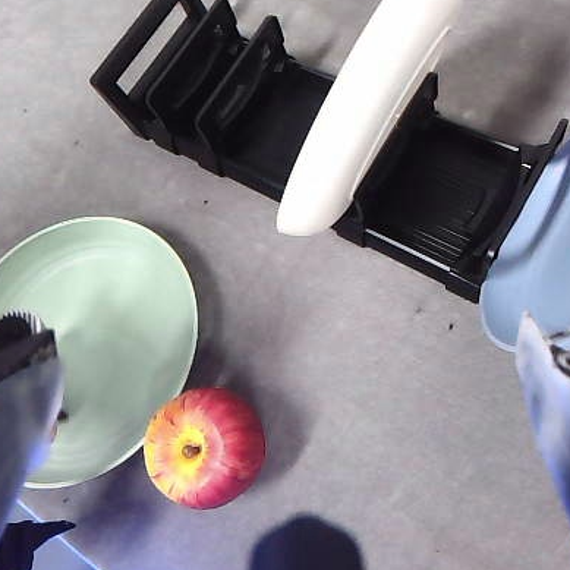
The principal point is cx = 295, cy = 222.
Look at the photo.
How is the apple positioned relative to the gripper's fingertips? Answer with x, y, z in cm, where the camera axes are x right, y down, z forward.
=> (-5.4, 10.4, 25.9)
